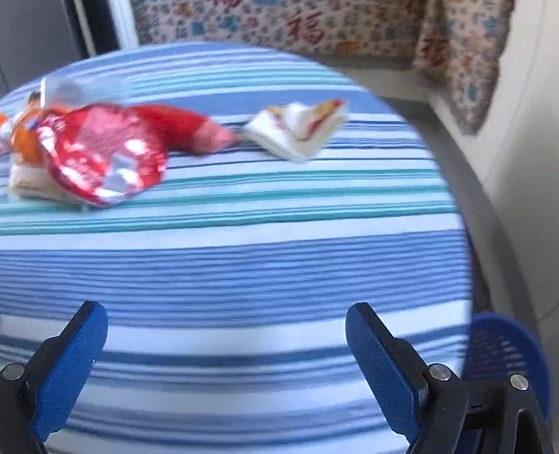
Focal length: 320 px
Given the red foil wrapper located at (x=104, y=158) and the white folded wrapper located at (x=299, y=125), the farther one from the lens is the white folded wrapper.
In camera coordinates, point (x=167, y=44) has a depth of 425mm.
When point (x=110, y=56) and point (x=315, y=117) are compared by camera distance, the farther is point (x=110, y=56).
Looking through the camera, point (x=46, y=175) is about 178mm away.
